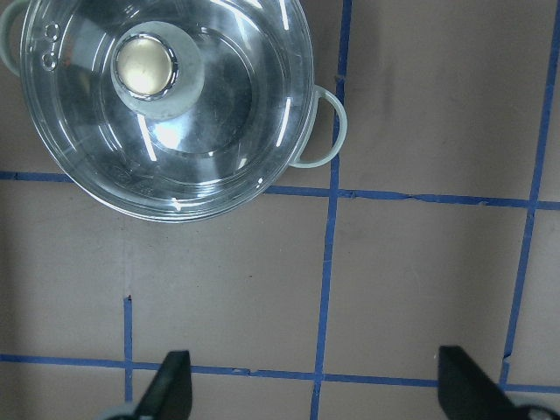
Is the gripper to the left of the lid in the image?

no

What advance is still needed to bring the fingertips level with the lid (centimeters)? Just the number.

14.3

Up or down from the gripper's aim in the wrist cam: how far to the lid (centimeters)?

up: 11.9

